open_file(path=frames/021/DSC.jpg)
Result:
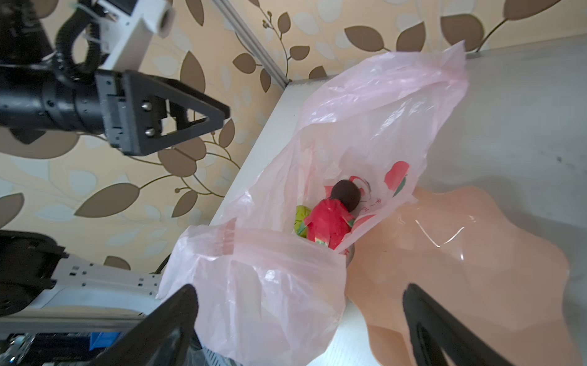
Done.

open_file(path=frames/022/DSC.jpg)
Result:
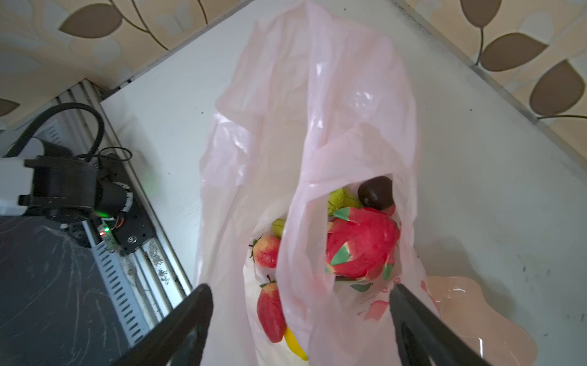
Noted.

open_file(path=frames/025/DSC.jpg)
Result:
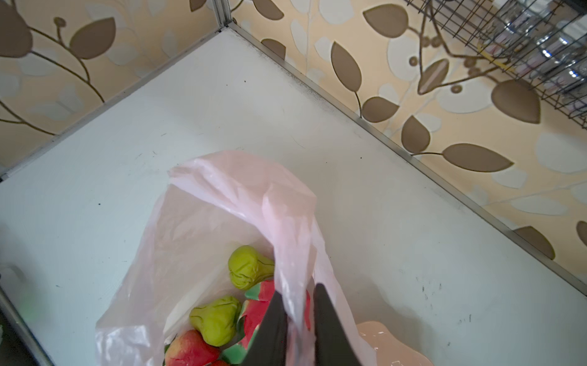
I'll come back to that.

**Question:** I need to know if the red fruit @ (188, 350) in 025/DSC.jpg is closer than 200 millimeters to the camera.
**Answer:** no

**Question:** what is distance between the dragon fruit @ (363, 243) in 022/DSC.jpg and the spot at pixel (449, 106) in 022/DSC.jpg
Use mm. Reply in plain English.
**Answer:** ~357 millimeters

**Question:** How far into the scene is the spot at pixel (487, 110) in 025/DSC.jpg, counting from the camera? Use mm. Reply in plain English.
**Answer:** It's 357 millimeters away.

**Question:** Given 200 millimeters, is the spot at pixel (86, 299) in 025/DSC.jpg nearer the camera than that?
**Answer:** no

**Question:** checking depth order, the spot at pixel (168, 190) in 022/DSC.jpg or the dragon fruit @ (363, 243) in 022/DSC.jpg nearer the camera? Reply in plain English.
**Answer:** I'd say the dragon fruit @ (363, 243) in 022/DSC.jpg.

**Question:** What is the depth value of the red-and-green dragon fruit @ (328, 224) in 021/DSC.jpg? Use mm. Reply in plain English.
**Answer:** About 373 millimeters.

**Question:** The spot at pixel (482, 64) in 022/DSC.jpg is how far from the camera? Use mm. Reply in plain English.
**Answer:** The camera is 425 millimeters from the spot at pixel (482, 64) in 022/DSC.jpg.

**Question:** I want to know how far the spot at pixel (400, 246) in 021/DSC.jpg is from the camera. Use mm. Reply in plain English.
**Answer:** Its depth is about 365 millimeters.

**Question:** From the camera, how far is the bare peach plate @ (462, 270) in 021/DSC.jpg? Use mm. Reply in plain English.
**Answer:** 305 millimeters from the camera.

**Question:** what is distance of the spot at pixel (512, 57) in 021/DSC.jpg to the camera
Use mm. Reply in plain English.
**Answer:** Somewhere near 387 millimeters.

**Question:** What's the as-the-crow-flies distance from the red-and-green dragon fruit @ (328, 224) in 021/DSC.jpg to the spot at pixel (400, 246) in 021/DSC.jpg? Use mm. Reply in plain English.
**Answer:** The distance is about 128 millimeters.

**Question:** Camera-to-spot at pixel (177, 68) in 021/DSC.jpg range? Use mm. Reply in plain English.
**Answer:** About 676 millimeters from the camera.

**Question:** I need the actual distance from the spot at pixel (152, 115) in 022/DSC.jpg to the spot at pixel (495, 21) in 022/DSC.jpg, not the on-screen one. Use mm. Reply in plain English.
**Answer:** Close to 707 millimeters.

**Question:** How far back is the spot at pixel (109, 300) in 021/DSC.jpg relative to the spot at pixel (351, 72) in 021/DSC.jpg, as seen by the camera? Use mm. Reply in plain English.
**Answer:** The gap is 174 millimeters.

